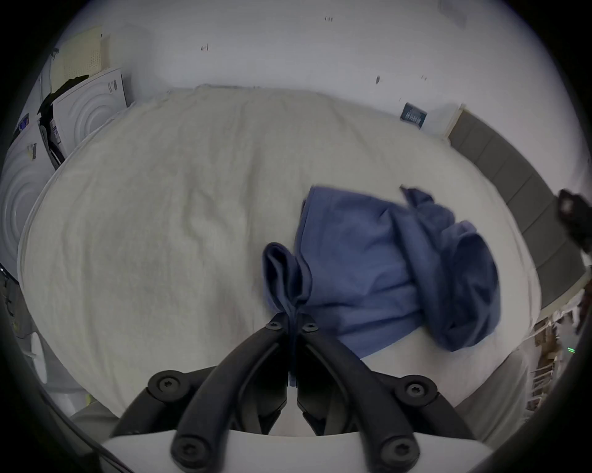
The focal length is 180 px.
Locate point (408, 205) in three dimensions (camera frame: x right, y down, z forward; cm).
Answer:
(18.6, -5.3, 25.1)

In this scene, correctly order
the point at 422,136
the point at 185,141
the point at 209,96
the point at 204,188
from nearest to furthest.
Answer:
the point at 204,188
the point at 185,141
the point at 209,96
the point at 422,136

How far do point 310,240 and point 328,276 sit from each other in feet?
0.133

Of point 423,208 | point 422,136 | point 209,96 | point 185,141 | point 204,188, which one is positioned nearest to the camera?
point 204,188

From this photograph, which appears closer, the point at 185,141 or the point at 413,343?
the point at 413,343

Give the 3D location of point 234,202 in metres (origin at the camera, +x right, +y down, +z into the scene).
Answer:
(-0.073, -0.042, 0.196)

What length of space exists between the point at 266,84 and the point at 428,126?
3.480 ft

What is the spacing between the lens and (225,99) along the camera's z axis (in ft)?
1.486

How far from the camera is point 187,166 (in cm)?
22.1

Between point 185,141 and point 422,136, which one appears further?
point 422,136

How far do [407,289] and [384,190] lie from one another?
6.48 inches

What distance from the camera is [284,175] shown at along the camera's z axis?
23.4cm

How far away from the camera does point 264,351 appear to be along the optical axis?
66mm

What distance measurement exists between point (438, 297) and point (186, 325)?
0.832 feet

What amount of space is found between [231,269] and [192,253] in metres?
0.045

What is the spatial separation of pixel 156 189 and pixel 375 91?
1131 millimetres

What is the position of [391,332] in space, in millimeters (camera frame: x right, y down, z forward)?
(96, 95, 143)

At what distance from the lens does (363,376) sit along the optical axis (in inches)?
1.90

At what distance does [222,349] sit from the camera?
0.114 metres

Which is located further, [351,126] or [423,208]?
[351,126]

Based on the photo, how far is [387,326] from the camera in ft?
0.476

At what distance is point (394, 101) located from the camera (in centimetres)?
72.8

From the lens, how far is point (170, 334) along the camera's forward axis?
0.110 meters
